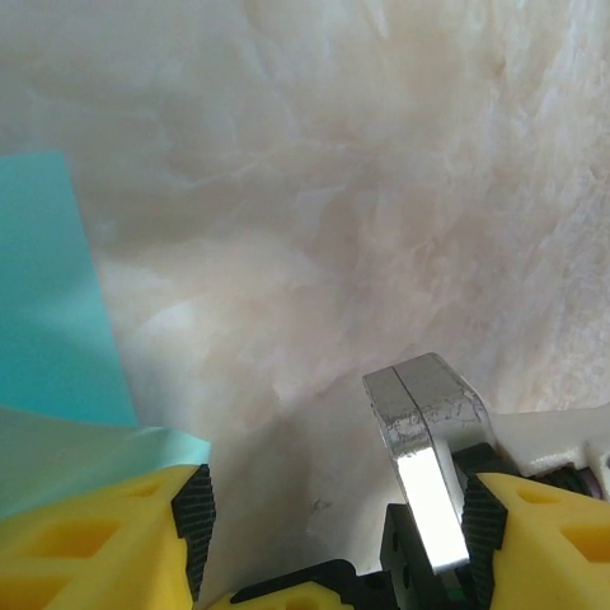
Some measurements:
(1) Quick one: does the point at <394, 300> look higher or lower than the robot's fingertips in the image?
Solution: higher
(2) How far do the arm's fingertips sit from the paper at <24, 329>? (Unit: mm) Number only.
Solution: 69
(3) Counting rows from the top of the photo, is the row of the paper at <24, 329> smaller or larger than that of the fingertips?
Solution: smaller
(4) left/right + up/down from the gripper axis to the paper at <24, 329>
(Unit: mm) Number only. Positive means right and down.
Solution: (-62, -26)
